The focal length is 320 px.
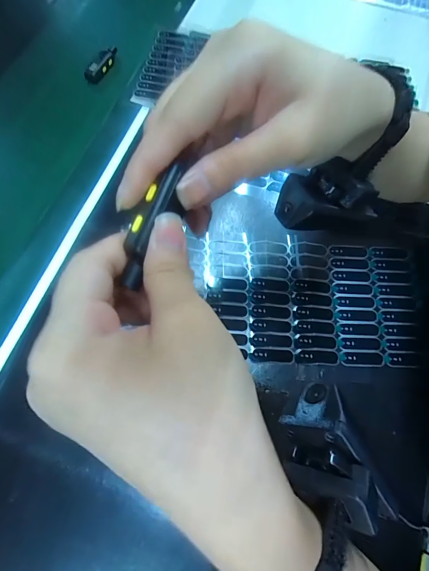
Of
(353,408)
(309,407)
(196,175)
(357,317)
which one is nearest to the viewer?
(196,175)

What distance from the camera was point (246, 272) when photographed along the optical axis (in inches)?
12.03

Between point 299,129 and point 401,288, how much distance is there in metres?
0.247

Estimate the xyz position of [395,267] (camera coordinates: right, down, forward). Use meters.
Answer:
(0.180, -0.018, 0.315)

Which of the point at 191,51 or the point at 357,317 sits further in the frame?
the point at 191,51

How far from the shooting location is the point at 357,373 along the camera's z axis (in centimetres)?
28.0

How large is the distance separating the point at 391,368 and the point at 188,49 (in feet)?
1.417

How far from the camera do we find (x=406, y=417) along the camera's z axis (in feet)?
0.884

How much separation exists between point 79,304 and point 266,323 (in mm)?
211

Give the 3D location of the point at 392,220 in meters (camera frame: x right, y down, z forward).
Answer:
(0.185, -0.068, 0.330)

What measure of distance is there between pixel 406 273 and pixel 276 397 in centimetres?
18.0

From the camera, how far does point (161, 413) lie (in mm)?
84

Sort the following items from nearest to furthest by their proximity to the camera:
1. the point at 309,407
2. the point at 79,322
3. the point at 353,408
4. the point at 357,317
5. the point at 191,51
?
the point at 79,322 < the point at 309,407 < the point at 353,408 < the point at 357,317 < the point at 191,51

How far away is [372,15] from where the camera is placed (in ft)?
1.453

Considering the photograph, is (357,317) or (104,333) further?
(357,317)

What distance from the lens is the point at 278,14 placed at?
510 millimetres

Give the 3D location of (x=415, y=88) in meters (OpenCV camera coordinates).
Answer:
(0.249, -0.244, 0.391)

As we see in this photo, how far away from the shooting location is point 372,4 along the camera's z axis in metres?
0.441

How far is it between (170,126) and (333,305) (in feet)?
0.781

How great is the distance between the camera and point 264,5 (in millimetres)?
506

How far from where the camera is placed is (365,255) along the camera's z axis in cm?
32.0

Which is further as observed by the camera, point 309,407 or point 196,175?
point 309,407

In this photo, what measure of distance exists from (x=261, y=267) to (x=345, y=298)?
8.5cm
